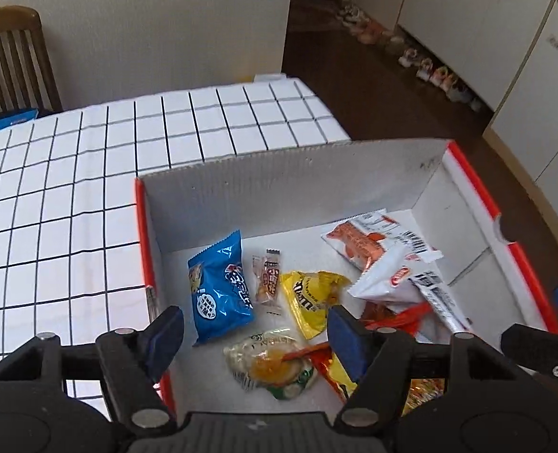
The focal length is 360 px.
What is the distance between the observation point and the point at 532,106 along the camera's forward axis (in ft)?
4.557

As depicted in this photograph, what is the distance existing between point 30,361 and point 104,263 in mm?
261

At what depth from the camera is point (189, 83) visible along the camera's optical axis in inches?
47.03

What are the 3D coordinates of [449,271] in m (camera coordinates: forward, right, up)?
(0.338, 0.177, -0.046)

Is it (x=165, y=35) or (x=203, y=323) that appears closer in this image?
(x=203, y=323)

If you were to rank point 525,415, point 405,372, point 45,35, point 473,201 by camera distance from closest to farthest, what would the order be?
point 525,415 → point 405,372 → point 473,201 → point 45,35

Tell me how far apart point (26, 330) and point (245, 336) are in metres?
0.208

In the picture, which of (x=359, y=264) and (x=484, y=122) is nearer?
(x=359, y=264)

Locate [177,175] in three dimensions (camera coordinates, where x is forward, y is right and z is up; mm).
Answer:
(250, -73, 37)

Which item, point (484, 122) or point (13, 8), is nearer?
point (13, 8)

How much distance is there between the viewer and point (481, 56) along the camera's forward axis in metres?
1.600

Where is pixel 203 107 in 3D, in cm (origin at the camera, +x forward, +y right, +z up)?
(45.3, -10.0, 16.0)

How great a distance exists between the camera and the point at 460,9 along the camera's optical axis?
5.216 feet

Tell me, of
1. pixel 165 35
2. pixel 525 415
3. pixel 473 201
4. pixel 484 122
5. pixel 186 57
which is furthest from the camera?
pixel 484 122

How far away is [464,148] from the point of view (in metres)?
1.692

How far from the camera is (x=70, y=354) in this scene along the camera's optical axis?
80 mm

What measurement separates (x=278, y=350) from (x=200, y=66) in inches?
45.28

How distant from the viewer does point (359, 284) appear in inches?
10.26

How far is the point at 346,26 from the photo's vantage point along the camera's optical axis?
7.573 feet

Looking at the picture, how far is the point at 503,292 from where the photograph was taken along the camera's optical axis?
26.2 centimetres

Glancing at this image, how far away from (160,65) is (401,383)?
124.7cm

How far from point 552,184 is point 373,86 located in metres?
1.137

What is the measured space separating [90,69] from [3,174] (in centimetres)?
81.6
